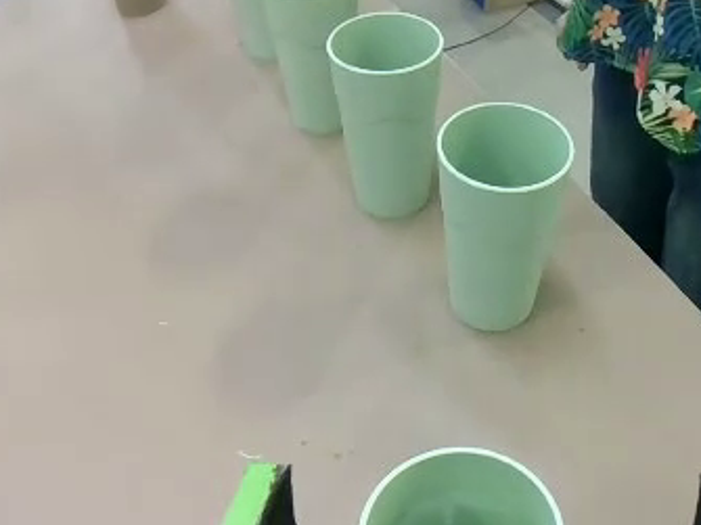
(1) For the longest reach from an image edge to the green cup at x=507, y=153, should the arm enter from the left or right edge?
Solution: left
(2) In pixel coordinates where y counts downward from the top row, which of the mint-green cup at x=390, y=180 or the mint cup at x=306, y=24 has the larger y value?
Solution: the mint-green cup
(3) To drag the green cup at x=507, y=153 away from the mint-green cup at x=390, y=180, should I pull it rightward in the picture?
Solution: yes
